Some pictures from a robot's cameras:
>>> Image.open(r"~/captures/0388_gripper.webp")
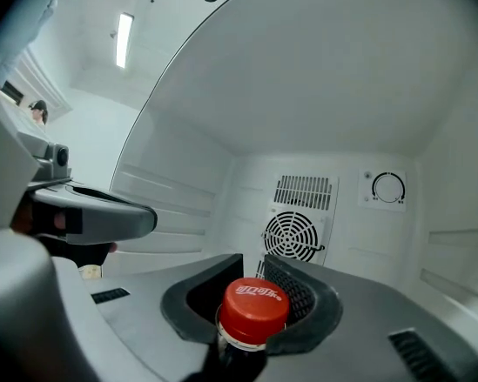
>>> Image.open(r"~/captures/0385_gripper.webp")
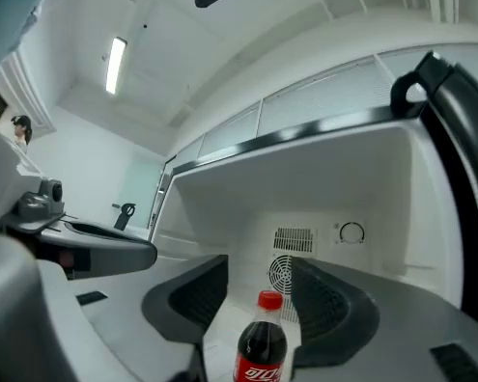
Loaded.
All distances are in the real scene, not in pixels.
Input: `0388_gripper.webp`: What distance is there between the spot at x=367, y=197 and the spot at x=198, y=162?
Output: The estimated distance from the spot at x=198, y=162 to the spot at x=367, y=197 is 10.7 inches.
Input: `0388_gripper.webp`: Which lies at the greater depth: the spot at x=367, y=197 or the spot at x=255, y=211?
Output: Seen from the camera, of the spot at x=367, y=197 and the spot at x=255, y=211 the further one is the spot at x=255, y=211.
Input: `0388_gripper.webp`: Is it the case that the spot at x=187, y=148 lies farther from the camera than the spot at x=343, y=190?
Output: Yes
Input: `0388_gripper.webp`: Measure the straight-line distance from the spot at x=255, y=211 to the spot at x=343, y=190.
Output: The segment joining the spot at x=255, y=211 and the spot at x=343, y=190 has a length of 5.8 inches.
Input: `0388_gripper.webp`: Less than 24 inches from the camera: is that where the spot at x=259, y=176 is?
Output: Yes
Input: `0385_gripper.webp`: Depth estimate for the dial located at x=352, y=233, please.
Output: By my estimate, the dial located at x=352, y=233 is 8.9 inches from the camera.
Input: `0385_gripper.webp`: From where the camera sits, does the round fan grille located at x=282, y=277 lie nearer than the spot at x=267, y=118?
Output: Yes
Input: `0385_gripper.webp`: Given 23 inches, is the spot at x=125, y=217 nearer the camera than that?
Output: No
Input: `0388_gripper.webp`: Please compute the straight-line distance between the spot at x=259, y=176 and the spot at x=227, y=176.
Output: The spot at x=227, y=176 lies at a distance from the spot at x=259, y=176 of about 3.0 inches.
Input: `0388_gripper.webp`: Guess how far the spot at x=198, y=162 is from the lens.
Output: In camera coordinates, the spot at x=198, y=162 has a depth of 9.4 inches.
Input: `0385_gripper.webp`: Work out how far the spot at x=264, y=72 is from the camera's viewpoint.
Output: The z-distance from the camera to the spot at x=264, y=72 is 59.5 inches.
